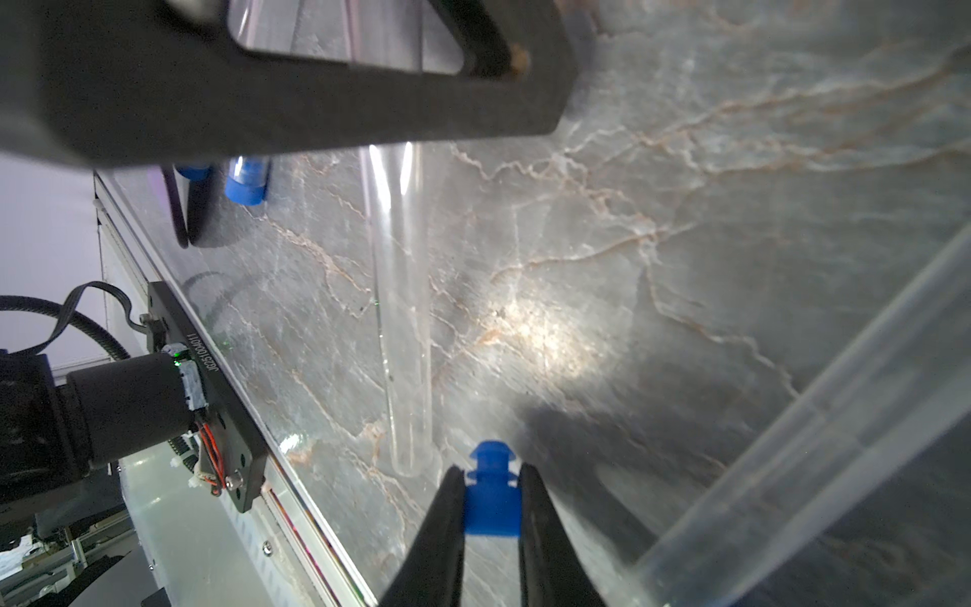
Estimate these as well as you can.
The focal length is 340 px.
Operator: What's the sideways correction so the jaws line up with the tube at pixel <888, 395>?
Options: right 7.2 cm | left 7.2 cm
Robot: right 7.2 cm
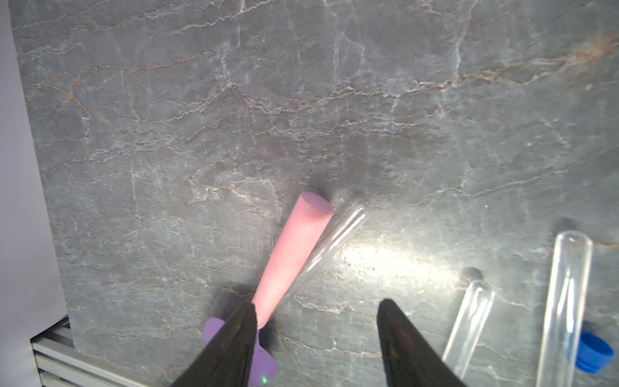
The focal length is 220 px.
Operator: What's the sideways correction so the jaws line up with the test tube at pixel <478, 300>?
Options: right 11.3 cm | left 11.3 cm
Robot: right 11.3 cm
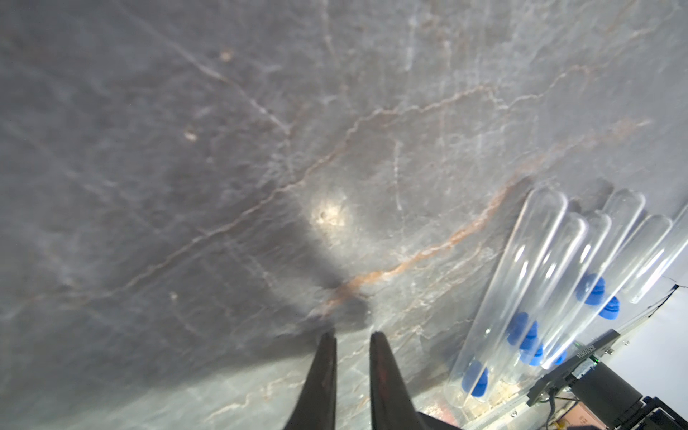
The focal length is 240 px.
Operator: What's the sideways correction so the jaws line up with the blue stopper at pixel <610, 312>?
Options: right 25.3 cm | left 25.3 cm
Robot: right 25.3 cm
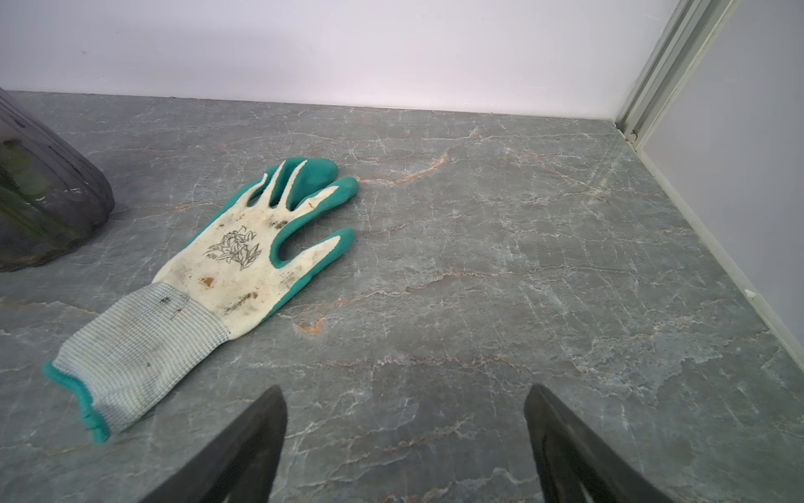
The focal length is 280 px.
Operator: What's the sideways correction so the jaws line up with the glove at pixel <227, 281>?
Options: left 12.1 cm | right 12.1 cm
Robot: left 12.1 cm
